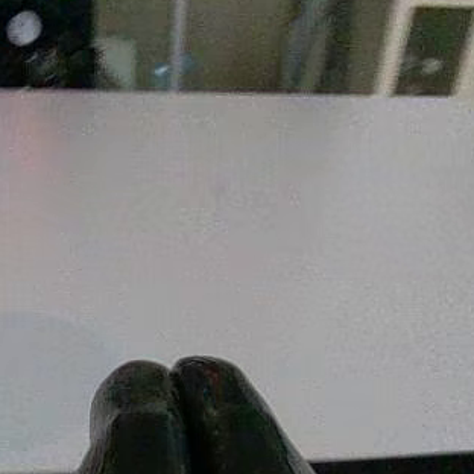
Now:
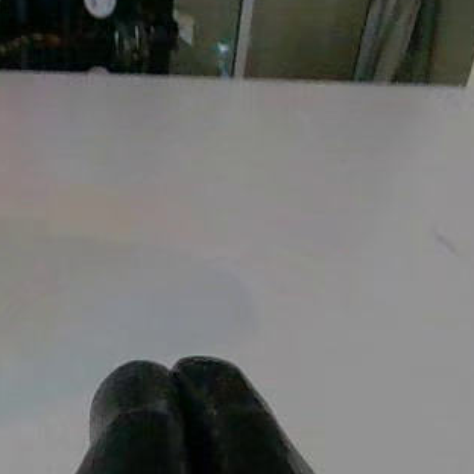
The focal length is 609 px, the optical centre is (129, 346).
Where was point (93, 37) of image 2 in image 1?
[17, 62]
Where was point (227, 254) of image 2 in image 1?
[21, 196]
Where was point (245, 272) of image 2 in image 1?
[27, 204]
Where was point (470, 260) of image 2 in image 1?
[181, 196]
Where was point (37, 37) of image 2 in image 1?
out of view
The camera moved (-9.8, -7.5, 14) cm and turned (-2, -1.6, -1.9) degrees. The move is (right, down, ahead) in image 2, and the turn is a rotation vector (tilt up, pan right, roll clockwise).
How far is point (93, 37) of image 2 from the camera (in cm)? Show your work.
Match in image 1: (17, 62)
Lens distortion: small
Corrected for the turn = (17, 62) rotated by (2, 1.6, 1.9) degrees = (43, 34)
Shift in x = 43 - 93 = -50 px
Pixels from centre = 43 - 129 = -86 px
Depth = (focal length * move right - pixels from centre * move ahead) / shift = (609 * (-9.8) - (-86) * 14) / (-50) = (-5968.2 - (-1204)) / (-50) = -4764.2 / (-50) = 95.3 cm
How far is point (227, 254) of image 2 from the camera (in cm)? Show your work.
Match in image 1: (21, 196)
Lens distortion: small
Corrected for the turn = (21, 196) rotated by (2, 1.6, 1.9) degrees = (43, 171)
Shift in x = 43 - 227 = -184 px
Pixels from centre = 43 - 129 = -86 px
Depth = (focal length * move right - pixels from centre * move ahead) / shift = (609 * (-9.8) - (-86) * 14) / (-184) = (-5968.2 - (-1204)) / (-184) = -4764.2 / (-184) = 25.9 cm
